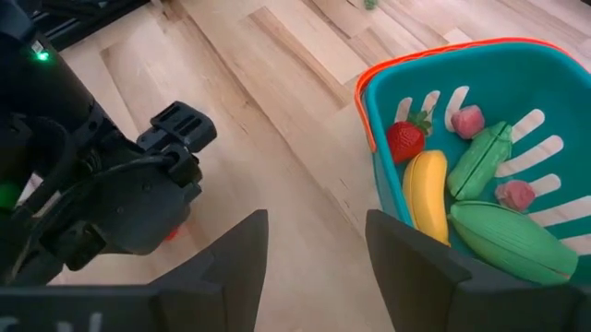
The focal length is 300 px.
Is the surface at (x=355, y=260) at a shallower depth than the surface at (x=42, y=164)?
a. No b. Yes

a.

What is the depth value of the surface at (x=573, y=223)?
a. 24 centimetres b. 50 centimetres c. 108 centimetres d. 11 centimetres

a.

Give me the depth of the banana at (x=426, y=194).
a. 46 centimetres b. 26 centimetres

b.

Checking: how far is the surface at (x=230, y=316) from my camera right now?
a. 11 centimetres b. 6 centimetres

b.

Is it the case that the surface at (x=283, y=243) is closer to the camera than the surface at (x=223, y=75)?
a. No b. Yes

b.

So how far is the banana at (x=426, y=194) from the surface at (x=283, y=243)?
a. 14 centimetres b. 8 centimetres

a.

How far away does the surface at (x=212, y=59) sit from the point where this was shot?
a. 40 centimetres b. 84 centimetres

a.

